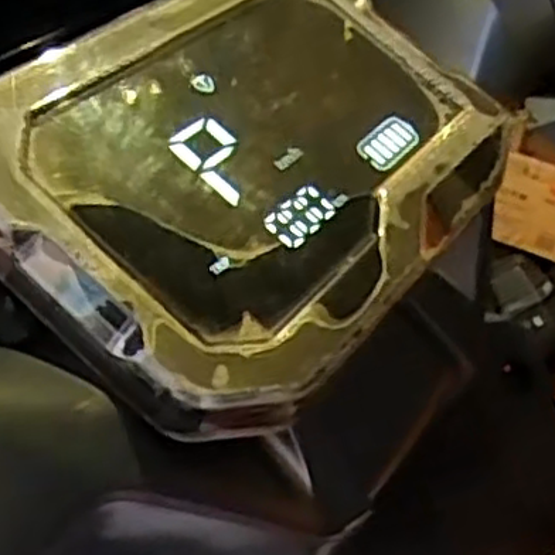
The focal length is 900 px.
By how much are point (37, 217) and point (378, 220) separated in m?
0.097

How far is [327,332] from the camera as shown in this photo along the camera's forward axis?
22.1cm

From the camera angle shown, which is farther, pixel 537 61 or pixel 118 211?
pixel 537 61

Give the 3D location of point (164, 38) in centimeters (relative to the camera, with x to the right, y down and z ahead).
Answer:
(-3.3, -7.0, 26.0)

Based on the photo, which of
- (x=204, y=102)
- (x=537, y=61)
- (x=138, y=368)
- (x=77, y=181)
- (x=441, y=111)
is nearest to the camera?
(x=138, y=368)

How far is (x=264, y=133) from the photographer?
0.256 metres

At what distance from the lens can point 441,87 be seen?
0.992 feet

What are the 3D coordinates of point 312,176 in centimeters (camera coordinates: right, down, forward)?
(1.0, -2.9, 25.9)

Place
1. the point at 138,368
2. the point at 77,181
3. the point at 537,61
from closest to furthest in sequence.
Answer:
the point at 138,368 → the point at 77,181 → the point at 537,61

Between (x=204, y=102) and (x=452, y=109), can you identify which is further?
(x=452, y=109)

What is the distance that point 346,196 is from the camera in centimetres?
25.7

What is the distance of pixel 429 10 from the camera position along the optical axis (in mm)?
364

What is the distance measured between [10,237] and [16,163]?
20 mm

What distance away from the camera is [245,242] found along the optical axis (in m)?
0.230

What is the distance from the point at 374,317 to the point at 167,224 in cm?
5.8

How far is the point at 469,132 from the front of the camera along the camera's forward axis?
0.960ft

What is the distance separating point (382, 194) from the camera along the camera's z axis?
0.261 m

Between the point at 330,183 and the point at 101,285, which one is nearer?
the point at 101,285

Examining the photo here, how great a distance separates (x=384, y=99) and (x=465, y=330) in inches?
3.38

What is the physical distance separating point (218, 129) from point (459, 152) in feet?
0.267

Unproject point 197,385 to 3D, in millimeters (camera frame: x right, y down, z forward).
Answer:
(-18, 24, 199)

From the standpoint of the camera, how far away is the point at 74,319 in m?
0.204

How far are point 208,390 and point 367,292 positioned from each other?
5.6cm
